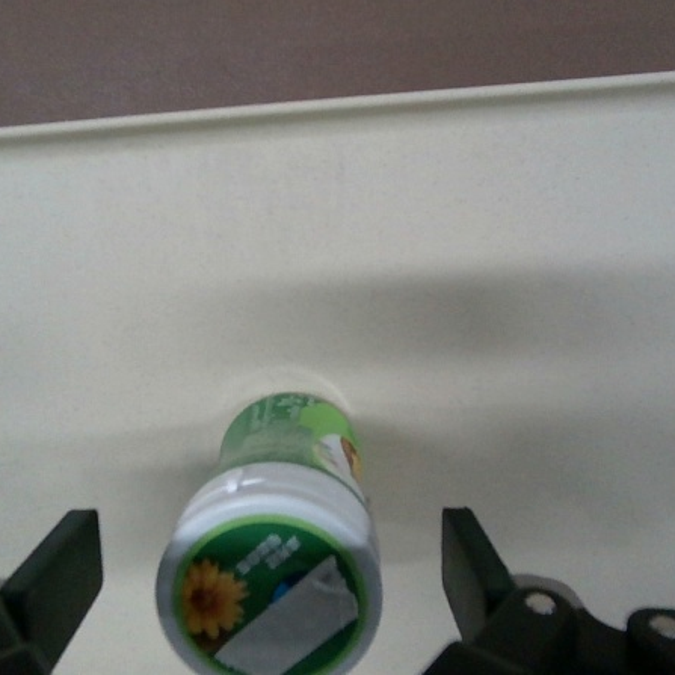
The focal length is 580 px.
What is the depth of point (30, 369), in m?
0.22
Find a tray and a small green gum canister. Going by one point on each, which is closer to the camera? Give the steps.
Tray: at (530, 278), depth ~ 20.5 cm
Small green gum canister: at (268, 580), depth ~ 13.5 cm
Compare the depths: 13.5 < 20.5
Closer: small green gum canister
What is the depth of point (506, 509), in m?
0.22
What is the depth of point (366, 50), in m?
0.20
